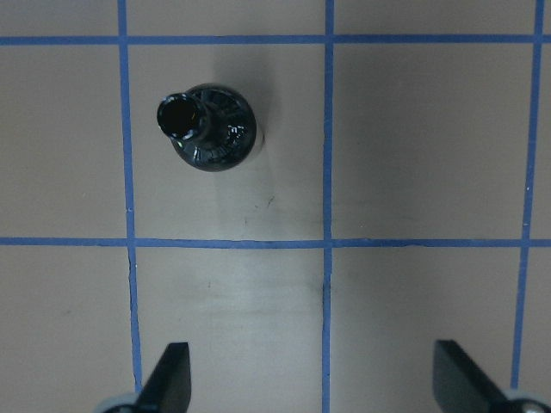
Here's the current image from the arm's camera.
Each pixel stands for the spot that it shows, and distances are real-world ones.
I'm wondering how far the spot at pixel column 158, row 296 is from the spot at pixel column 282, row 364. 17.9 cm
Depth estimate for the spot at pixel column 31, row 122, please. 47.4 cm
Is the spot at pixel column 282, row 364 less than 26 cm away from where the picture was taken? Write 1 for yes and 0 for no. 0
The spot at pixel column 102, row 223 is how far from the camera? 48.8 cm
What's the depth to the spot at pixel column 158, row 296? 49.8 cm
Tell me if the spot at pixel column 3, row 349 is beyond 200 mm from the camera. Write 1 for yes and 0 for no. 1
